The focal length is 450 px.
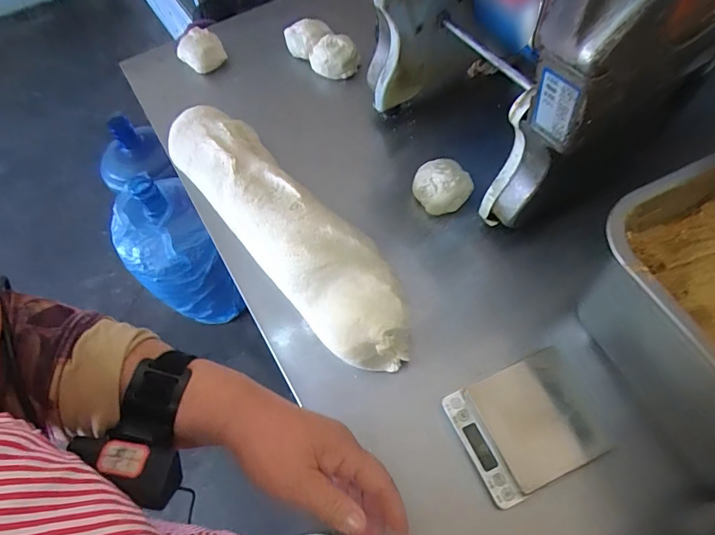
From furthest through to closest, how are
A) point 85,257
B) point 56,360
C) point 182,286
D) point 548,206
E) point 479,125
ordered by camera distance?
1. point 85,257
2. point 182,286
3. point 479,125
4. point 548,206
5. point 56,360

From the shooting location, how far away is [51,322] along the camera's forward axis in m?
0.310

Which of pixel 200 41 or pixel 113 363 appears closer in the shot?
pixel 113 363

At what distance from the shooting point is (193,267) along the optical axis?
1092 millimetres

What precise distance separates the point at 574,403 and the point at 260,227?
1.176 feet

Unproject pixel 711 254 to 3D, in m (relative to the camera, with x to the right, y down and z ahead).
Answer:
(0.322, -0.012, 0.412)

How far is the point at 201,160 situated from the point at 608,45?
1.459ft

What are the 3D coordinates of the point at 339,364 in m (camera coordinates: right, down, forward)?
(-0.019, 0.100, 0.468)

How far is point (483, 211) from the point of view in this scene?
1.692 feet

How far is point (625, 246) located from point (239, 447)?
0.313m

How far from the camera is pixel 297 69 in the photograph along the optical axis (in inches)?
28.67

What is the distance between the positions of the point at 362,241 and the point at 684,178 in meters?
0.292

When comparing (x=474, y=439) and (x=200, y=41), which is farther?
(x=200, y=41)

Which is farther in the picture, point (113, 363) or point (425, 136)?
point (425, 136)

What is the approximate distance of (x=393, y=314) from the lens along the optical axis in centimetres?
43.6

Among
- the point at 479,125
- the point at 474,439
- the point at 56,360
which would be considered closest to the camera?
the point at 56,360

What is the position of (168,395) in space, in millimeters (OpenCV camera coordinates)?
(-128, 87, 307)

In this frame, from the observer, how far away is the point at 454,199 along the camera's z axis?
21.12 inches

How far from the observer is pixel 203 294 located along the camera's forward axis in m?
1.229

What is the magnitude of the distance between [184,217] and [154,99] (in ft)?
1.029

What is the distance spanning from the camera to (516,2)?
31.2 cm

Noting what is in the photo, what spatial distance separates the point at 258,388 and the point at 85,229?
4.926ft

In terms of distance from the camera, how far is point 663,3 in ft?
0.909
